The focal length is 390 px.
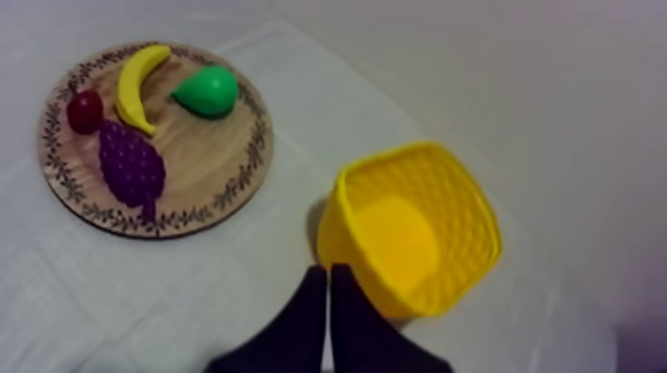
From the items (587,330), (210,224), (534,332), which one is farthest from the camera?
(587,330)

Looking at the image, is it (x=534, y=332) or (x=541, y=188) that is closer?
(x=534, y=332)

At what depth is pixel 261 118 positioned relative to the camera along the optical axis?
49.7 centimetres

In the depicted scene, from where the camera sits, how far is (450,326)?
48.4 cm

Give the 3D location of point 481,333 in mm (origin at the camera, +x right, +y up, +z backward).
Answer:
(197, -209, -501)

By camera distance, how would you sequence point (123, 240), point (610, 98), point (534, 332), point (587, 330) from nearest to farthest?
point (123, 240) → point (610, 98) → point (534, 332) → point (587, 330)

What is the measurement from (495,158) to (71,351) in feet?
2.185

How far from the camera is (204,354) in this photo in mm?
334

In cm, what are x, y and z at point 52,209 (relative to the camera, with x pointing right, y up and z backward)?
(-30.8, -2.3, -32.2)

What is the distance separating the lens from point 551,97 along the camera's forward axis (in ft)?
1.771

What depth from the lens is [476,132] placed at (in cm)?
63.2

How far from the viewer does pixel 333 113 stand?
584 millimetres

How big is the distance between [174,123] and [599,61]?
61.2 cm

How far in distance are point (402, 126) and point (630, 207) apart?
444 millimetres

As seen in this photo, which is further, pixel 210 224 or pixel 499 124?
pixel 499 124

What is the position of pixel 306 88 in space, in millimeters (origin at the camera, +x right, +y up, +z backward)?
(-60, 155, -588)

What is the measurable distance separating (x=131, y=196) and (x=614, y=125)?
2.225ft

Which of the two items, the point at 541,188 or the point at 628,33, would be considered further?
the point at 541,188

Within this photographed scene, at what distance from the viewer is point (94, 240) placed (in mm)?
333

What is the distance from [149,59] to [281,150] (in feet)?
0.718

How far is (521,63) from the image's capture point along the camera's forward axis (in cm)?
53.8

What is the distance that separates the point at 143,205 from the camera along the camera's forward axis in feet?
1.188

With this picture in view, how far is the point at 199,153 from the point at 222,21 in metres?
0.285
